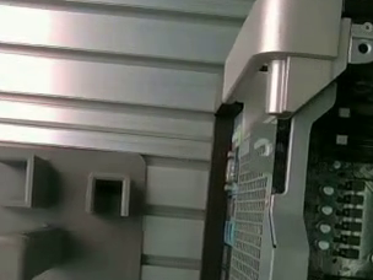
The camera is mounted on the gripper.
[INFO] the spot at [67, 118] compared to the spot at [300, 265], nearer: The spot at [300, 265]
[INFO] the spot at [40, 174] distance from viewpoint: 35.4 centimetres
[INFO] the spot at [320, 245] distance from viewpoint: 36.4 centimetres
[INFO] depth to the spot at [98, 82]: 39.8 centimetres
